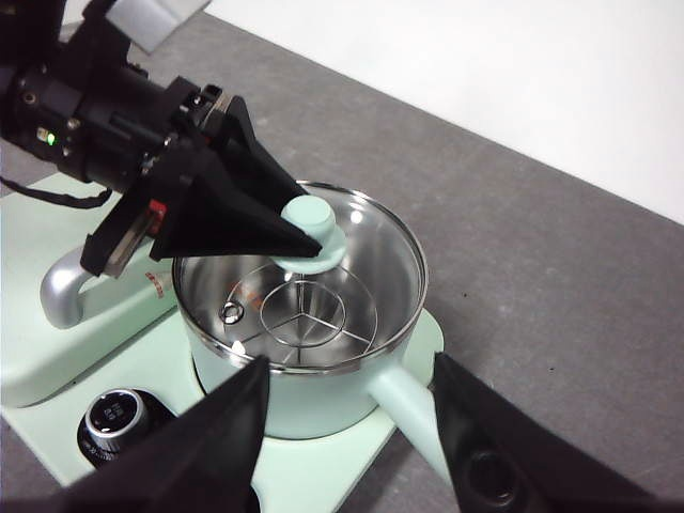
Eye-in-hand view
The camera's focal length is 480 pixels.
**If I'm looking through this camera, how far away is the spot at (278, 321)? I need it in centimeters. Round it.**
35 cm.

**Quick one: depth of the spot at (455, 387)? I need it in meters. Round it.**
0.10 m.

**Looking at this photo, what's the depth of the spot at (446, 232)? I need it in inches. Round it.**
22 in.

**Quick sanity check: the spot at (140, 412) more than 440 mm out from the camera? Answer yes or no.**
No.

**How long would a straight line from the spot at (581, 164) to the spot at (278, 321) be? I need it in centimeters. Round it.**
50 cm.

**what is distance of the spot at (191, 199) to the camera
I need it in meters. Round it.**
0.22 m.

